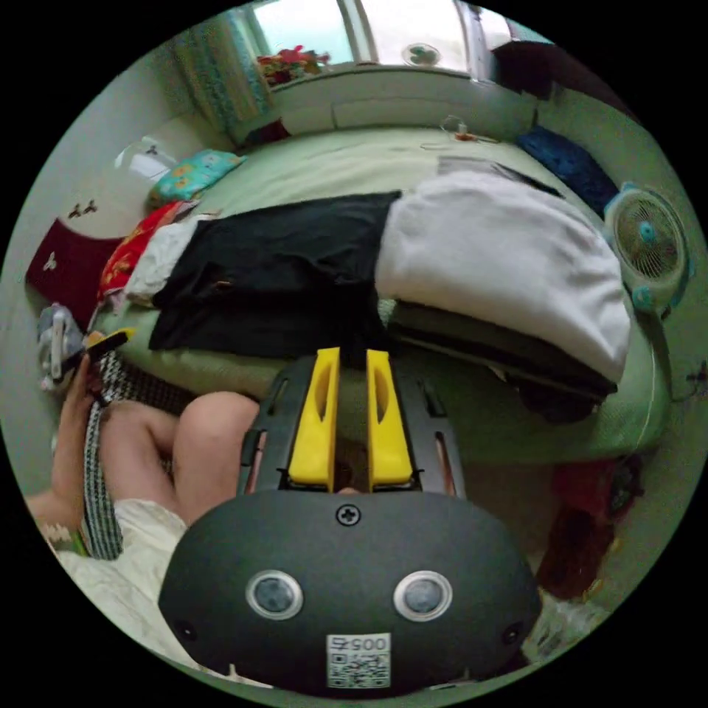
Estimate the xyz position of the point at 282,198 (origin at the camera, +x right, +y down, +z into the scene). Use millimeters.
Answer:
(-219, -469, 478)

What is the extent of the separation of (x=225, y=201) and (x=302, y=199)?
0.475 meters

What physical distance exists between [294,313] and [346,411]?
177 millimetres

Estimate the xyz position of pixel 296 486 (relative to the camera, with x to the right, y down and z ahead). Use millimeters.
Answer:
(-20, 42, 59)

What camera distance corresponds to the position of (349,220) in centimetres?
35.8

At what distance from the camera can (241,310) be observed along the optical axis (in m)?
0.349

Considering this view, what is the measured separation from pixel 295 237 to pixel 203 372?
0.330 metres

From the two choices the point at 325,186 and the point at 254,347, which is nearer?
the point at 254,347

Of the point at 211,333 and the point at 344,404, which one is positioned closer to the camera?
the point at 344,404

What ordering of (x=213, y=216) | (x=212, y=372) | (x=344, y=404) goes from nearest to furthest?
(x=344, y=404), (x=212, y=372), (x=213, y=216)

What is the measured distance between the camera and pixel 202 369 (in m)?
0.343

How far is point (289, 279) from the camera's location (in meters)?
0.342

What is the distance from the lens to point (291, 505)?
0.150ft

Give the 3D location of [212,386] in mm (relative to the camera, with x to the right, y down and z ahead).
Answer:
(-285, 55, 346)

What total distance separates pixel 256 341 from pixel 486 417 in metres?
0.363

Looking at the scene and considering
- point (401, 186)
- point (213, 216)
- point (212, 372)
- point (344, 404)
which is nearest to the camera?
point (344, 404)

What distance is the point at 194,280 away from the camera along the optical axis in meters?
0.409

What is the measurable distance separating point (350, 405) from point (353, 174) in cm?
64.5

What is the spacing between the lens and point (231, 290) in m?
0.371

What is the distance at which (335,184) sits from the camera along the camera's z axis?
458mm

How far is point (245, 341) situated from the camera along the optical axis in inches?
12.90

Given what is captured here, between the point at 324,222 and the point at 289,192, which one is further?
the point at 289,192

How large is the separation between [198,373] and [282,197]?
1.761 ft
